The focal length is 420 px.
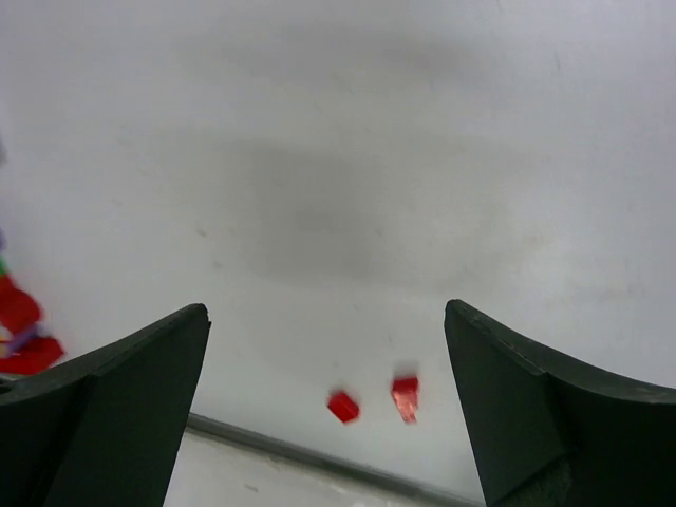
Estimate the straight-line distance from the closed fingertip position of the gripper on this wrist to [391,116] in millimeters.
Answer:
132

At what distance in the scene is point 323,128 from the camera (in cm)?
24.5

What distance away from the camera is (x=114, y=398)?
8.7 cm

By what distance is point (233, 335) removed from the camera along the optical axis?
34.7cm

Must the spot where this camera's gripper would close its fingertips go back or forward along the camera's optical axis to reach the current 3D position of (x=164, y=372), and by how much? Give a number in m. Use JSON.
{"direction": "back", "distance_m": 0.038}

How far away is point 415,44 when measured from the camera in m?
0.213

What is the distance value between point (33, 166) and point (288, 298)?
0.716 ft

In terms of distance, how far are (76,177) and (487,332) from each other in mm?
317

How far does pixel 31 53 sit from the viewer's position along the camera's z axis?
26.7 cm

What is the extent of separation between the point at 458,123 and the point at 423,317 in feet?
0.435

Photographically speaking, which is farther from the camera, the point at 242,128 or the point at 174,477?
the point at 174,477

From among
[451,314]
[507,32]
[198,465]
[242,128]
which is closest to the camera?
[451,314]

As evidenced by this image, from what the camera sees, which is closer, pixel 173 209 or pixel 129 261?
pixel 173 209

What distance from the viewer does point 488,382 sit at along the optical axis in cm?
10.5

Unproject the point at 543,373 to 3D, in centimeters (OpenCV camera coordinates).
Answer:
(4.0, 2.3, 8.2)

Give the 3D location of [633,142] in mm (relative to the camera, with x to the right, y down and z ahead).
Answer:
(149, -58, 209)

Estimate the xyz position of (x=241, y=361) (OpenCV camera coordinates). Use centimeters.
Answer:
(-8.5, 9.1, 36.0)

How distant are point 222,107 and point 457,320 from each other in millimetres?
198

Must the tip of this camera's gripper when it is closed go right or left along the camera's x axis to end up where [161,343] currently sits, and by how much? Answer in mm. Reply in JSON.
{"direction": "left", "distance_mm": 42}

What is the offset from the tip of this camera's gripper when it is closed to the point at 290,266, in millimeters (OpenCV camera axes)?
(-30, -12, 149)

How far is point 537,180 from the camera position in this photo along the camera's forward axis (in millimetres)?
230

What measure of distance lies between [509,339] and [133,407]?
91 millimetres

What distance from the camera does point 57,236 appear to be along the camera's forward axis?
1.125 feet

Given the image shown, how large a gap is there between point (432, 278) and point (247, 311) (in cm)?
14.7

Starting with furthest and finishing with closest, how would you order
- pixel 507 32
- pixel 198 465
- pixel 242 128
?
pixel 198 465
pixel 242 128
pixel 507 32

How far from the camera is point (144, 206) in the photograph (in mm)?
305
